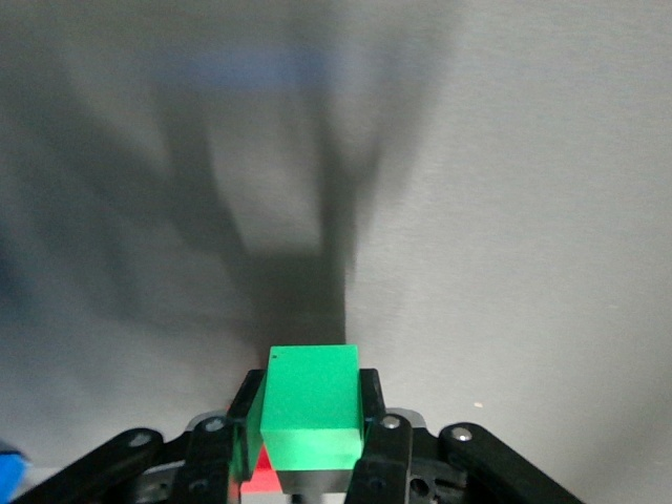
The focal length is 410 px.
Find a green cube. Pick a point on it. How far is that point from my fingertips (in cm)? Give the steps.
Where the fingertips would meet: at (313, 410), depth ≈ 16.4 cm
Green cube: at (311, 417), depth ≈ 13.3 cm
Ahead = object depth - fingertip depth = 13.3 - 16.4 = -3.1 cm
Right of the fingertips ≈ 0.1 cm
Down from the fingertips ≈ -0.9 cm
Straight-line distance = √(ahead² + right² + down²) = √((-3.1)² + 0.1² + (-0.9)²) = 3.2 cm
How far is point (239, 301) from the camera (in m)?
0.186
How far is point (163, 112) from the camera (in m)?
0.133
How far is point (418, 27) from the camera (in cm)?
11.9
